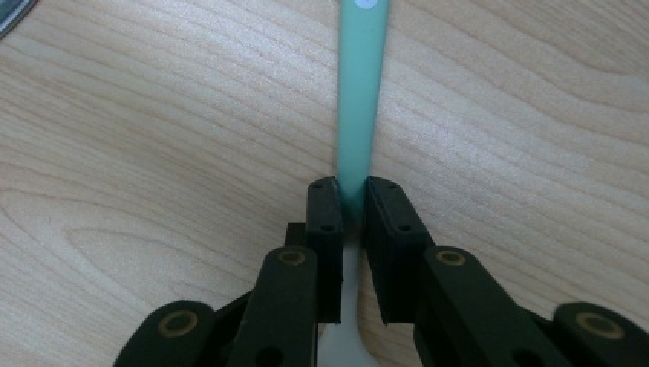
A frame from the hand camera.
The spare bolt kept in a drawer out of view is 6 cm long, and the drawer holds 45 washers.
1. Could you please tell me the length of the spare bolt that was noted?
6 cm
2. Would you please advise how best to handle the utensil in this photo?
Hold it gently by the handle.
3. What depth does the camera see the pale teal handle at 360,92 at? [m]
0.085m
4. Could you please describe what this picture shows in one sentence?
A black robotic gripper holds a utensil with a pale teal handle and a whitish end above a light wood-grain surface.
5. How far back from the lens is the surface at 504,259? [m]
0.113m
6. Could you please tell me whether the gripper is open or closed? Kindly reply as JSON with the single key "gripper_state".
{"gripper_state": "closed"}
